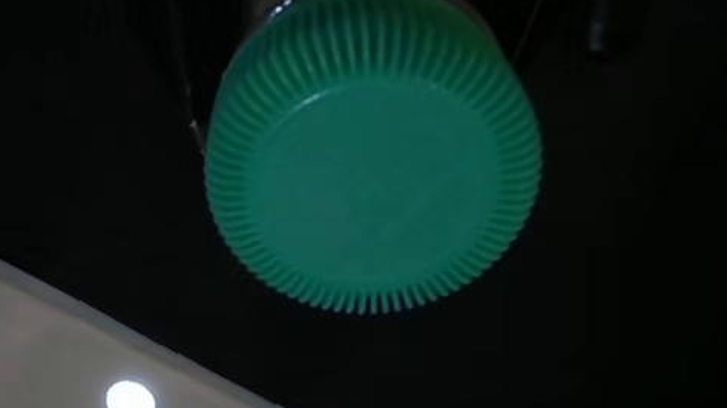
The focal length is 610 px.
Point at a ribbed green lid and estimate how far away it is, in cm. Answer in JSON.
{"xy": [373, 167], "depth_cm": 6.7}
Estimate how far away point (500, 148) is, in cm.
6.6
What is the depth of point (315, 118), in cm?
6.5
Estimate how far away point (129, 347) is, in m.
0.64
